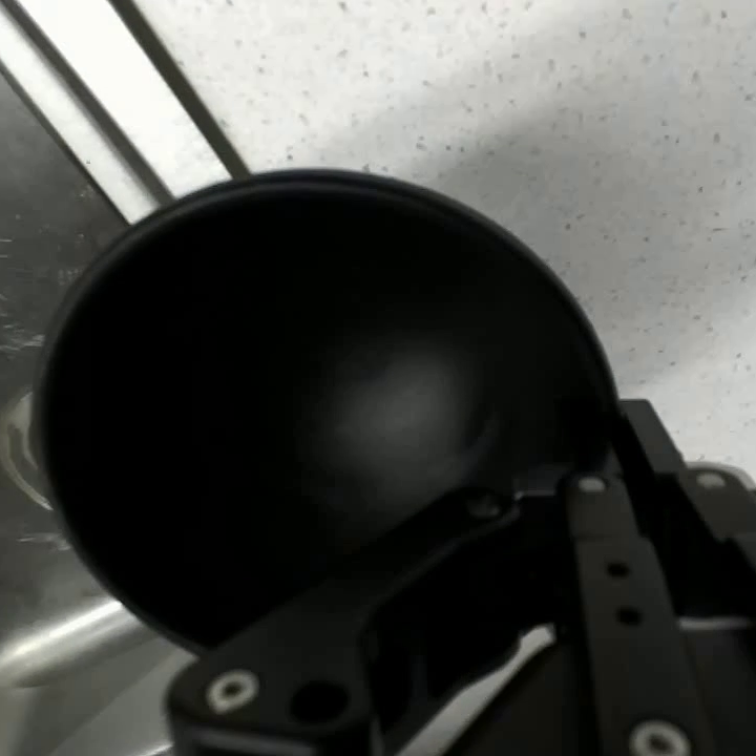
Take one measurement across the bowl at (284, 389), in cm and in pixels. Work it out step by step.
True size ≈ 11.4 cm
Edge pixels: (49, 494), (536, 258)
Size in the image = √((536 - 49)² + (494 - 258)²) = 541 px
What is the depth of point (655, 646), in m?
0.081
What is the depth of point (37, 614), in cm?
52.7
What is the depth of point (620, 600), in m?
0.089
